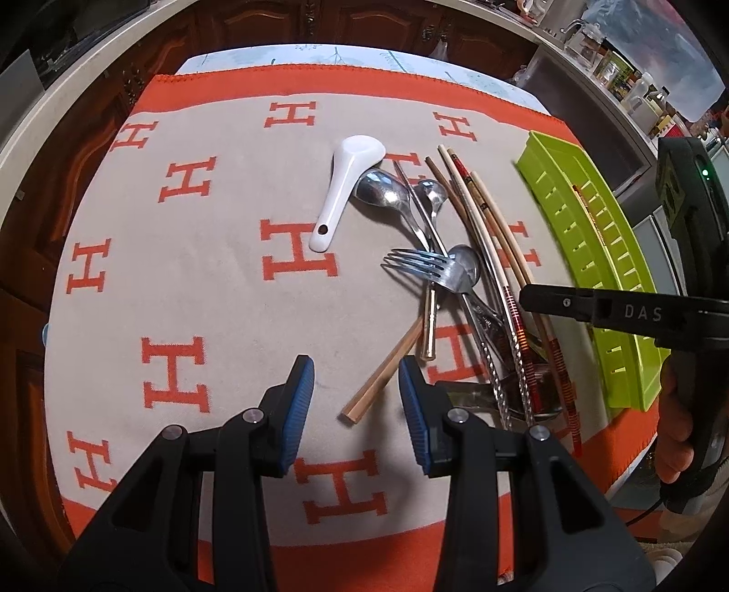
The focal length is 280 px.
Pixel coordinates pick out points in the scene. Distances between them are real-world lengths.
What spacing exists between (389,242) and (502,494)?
0.198 m

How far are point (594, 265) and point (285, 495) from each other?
0.295 meters

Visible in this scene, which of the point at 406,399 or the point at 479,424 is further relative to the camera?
the point at 406,399

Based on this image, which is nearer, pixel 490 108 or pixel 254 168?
pixel 254 168

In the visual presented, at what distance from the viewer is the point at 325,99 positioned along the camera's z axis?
0.245 meters

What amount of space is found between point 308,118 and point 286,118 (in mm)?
21

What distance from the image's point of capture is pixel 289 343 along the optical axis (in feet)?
0.504

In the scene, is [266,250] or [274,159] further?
[274,159]

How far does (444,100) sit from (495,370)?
1.018 feet

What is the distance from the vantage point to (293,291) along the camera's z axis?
0.165 metres

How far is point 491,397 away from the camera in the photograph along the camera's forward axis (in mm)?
154

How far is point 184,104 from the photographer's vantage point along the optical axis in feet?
0.721

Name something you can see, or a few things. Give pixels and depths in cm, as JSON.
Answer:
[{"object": "brown chopstick", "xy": [381, 380], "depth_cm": 14.5}]

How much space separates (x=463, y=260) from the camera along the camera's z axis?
18.8cm

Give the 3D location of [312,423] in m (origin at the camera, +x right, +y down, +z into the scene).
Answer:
(-0.025, 0.075, 0.139)

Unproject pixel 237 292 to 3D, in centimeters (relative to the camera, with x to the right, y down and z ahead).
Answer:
(-7.3, 0.4, 16.0)

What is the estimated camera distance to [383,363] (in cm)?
15.4

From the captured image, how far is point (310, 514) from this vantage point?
117 mm
